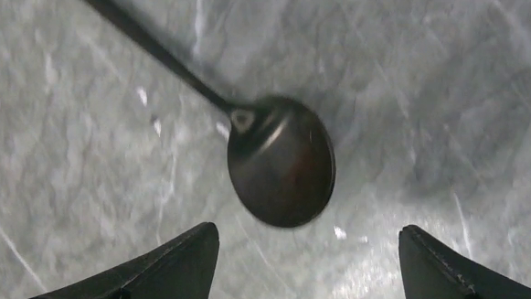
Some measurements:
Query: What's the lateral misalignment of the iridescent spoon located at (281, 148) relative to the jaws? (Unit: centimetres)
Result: Left: 1.1 cm.
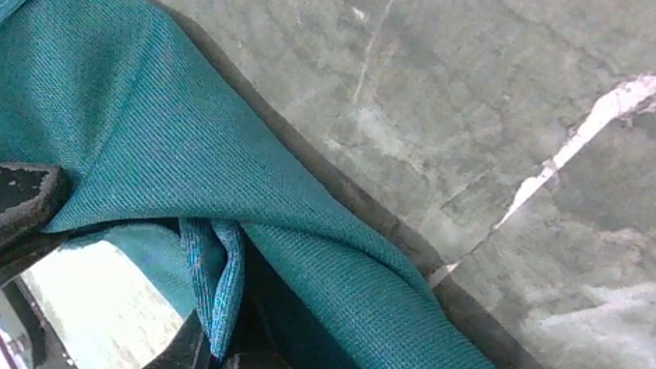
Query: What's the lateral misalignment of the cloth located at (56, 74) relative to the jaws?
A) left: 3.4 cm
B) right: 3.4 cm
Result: A
